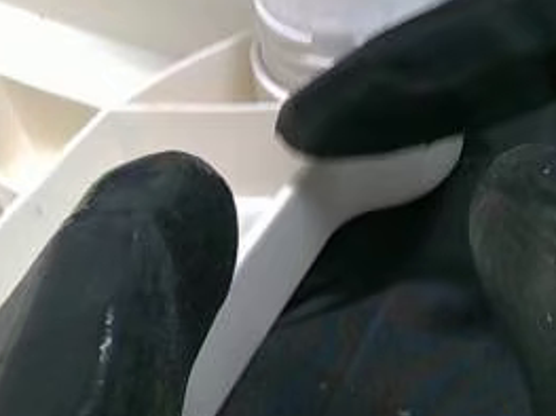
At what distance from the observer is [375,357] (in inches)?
8.13

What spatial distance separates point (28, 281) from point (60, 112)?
159mm

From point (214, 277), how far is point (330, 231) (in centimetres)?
12.7

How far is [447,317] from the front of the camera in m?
0.212

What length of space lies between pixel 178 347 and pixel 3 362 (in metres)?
0.020

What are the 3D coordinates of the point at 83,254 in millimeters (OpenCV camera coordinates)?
(-16, 4, 73)

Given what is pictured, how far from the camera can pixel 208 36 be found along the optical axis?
0.244 m

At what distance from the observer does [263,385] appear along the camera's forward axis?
204mm

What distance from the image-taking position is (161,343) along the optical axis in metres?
0.072

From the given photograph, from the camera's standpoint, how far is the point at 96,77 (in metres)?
0.252

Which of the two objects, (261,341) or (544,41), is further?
(261,341)

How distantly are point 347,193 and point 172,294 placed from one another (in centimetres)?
14.0

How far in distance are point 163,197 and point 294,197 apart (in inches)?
4.38

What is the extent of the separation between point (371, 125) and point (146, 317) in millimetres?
106

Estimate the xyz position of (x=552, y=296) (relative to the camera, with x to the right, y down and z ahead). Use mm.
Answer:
(25, 8, 78)

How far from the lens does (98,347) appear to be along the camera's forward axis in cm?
6.5

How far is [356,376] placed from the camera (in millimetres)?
204

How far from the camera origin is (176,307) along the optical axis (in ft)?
0.266

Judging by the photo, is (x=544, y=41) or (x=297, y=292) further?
(x=297, y=292)

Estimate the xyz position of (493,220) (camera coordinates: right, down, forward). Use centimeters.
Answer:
(2.4, 0.1, 9.6)
